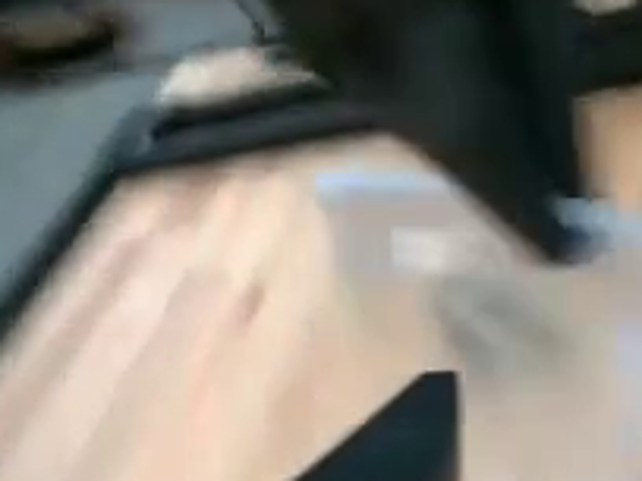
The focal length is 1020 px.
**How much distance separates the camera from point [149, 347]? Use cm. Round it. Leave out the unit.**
66

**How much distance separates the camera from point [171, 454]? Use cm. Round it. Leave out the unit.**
57

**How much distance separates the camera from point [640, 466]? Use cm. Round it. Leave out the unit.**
41

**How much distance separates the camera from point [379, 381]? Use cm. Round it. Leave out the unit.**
53

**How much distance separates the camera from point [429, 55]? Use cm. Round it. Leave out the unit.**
20

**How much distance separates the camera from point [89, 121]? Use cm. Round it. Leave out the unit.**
342

